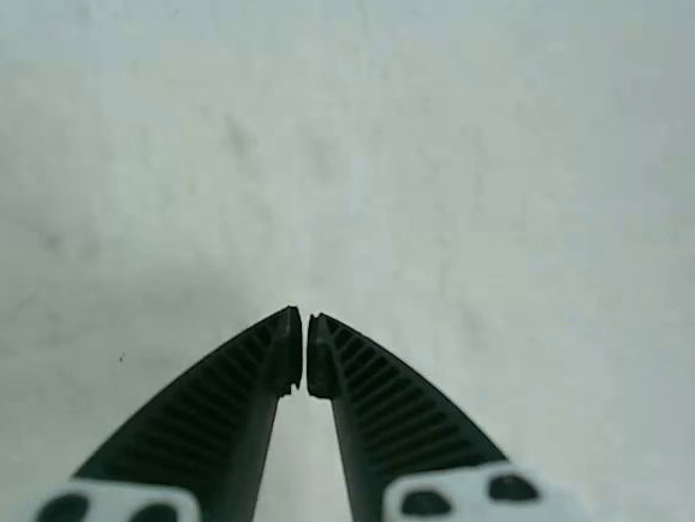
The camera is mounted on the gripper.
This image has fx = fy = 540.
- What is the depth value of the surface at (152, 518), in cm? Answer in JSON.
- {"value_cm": 7}
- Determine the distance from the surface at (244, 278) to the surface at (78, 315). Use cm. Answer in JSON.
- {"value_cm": 5}
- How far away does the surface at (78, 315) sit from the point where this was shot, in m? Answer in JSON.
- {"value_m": 0.18}
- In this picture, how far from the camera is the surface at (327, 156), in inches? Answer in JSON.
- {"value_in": 7}
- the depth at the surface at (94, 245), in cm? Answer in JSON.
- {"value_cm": 18}
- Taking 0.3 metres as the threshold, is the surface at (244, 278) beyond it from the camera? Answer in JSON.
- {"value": false}
